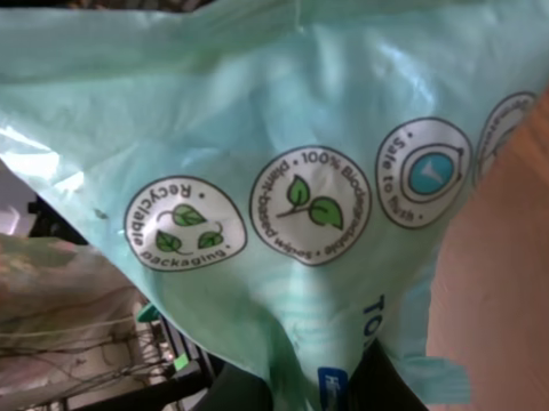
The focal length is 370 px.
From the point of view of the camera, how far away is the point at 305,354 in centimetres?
7.4

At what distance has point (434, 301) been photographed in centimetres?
31.4

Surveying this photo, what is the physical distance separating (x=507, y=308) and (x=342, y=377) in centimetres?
28.0

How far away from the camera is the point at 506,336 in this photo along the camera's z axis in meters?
0.278

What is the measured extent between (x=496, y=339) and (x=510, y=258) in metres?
0.065

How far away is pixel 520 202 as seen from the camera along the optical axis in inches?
11.13

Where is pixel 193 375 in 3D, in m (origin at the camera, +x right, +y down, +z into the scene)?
(-0.093, 0.199, 0.441)

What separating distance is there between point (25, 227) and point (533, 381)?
51.0 centimetres

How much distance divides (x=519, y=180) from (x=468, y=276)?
0.291 ft

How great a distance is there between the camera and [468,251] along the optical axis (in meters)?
0.302

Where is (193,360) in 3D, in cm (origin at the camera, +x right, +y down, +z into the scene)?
(-9.7, 18.8, 45.6)

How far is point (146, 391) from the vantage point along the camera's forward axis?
0.403 meters

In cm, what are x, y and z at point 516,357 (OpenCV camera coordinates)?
(18.7, 11.8, 27.2)

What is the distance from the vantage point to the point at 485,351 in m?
0.285

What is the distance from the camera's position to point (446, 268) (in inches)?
12.25

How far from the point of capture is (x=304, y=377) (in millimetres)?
71

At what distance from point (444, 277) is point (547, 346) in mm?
86
